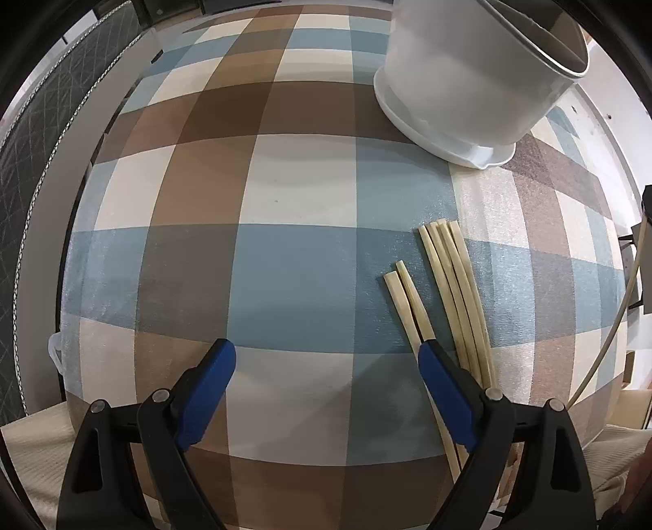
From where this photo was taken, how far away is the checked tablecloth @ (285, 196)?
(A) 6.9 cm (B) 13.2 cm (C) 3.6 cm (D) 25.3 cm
(B)

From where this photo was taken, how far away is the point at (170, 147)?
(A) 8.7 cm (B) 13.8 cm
(B)

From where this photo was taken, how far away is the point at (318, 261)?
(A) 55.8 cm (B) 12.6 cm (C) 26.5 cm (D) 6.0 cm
(B)

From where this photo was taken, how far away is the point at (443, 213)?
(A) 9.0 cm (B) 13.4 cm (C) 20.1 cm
(B)

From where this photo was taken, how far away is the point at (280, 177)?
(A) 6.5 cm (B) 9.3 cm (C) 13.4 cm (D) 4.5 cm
(C)

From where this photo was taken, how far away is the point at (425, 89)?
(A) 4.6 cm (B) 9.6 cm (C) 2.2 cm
(B)

